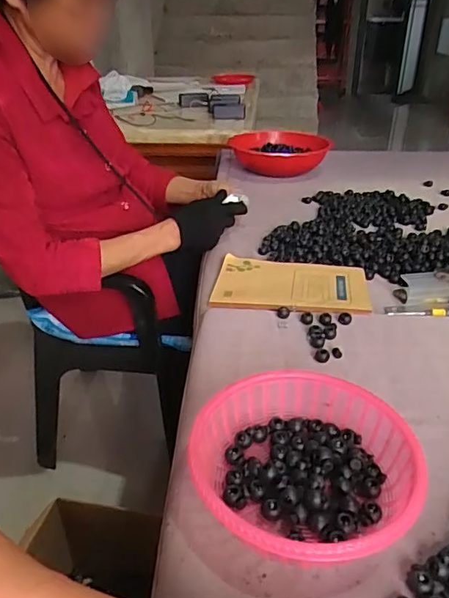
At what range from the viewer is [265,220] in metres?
0.918

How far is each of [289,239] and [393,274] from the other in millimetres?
185

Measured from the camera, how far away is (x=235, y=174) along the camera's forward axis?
4.046 feet

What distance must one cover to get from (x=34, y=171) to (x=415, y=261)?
0.613 metres

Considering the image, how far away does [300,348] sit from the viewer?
0.570m

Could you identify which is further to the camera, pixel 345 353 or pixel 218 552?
pixel 345 353

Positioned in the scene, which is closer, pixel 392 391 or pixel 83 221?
pixel 392 391

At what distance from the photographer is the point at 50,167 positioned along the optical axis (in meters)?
0.815

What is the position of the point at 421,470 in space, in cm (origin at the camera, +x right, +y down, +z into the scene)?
(14.2, 12.4, 36.1)

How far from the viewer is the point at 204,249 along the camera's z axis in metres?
0.877

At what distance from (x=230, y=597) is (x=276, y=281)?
0.451 meters

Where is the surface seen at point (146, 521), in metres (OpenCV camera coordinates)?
(-0.120, 0.342, 0.768)

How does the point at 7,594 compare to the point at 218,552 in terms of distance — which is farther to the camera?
the point at 218,552

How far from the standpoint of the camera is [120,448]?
57.35 inches

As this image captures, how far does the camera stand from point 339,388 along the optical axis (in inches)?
17.49

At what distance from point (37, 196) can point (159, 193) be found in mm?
306

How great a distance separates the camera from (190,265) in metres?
0.898

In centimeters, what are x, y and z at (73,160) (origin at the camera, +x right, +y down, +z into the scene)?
(-25.4, -23.5, 84.1)

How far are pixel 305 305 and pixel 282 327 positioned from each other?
0.215 ft

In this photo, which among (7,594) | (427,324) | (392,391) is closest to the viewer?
(7,594)

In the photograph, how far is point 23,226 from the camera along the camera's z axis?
703 mm

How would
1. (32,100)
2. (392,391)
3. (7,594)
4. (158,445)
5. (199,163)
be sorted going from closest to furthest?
(7,594) < (392,391) < (32,100) < (158,445) < (199,163)

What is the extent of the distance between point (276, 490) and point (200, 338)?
0.250 meters
